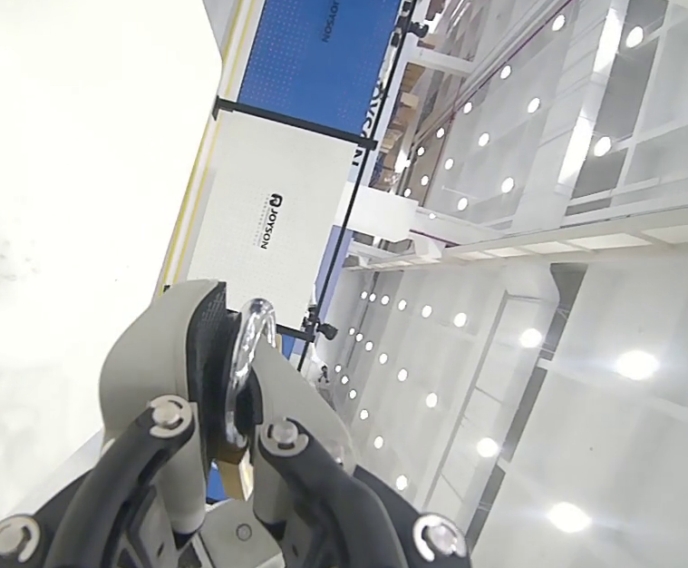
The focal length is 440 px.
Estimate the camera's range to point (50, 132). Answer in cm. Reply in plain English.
Measured from the camera, point (50, 132) is 27.2 cm away.

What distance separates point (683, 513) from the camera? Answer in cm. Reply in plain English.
The distance from the camera to point (683, 513) is 564.5 cm.

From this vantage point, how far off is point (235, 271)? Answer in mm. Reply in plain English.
Point (235, 271) sits 3294 mm from the camera.

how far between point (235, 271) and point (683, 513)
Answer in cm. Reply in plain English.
The Euclidean distance from point (235, 271) to point (683, 513) measures 610.6 cm.

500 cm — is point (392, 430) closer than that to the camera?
No.

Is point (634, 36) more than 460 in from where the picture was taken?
No.

